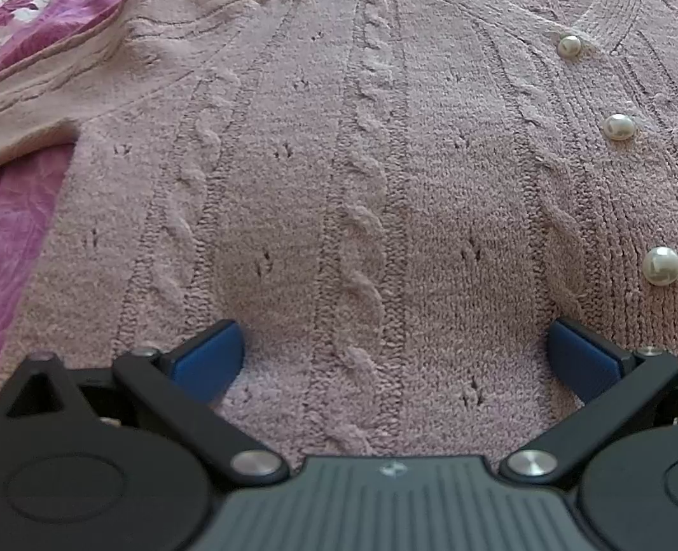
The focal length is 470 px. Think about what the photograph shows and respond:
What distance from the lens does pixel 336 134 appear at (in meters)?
0.19

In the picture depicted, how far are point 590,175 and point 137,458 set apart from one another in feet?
0.56

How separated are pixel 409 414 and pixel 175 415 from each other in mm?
72

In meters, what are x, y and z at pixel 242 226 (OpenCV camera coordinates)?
(-0.035, -0.017, 0.169)

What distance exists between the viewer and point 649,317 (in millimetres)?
126

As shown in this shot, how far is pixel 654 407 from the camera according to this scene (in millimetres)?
73

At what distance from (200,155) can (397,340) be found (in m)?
0.12

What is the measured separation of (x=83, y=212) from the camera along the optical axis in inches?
6.82

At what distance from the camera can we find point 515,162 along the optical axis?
0.17m

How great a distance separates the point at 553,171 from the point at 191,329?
0.14m

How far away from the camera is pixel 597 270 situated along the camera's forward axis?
0.14 meters

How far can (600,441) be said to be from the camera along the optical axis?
0.06 metres

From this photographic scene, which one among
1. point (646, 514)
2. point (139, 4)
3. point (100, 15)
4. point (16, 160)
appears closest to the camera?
point (646, 514)

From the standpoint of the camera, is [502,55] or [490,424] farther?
[502,55]

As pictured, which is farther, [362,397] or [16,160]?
[16,160]

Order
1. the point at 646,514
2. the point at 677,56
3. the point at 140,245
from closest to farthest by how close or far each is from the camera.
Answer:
the point at 646,514 → the point at 140,245 → the point at 677,56

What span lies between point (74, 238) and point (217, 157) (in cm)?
7.0

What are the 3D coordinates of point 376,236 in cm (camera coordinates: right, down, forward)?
(1.2, -1.3, 15.8)

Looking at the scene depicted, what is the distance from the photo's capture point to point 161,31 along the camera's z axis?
0.26 metres

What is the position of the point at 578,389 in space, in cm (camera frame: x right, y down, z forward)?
(6.0, 3.1, 10.9)

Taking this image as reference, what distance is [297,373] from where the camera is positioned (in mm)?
139

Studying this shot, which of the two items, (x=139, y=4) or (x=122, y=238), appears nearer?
(x=122, y=238)

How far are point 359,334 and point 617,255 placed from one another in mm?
89
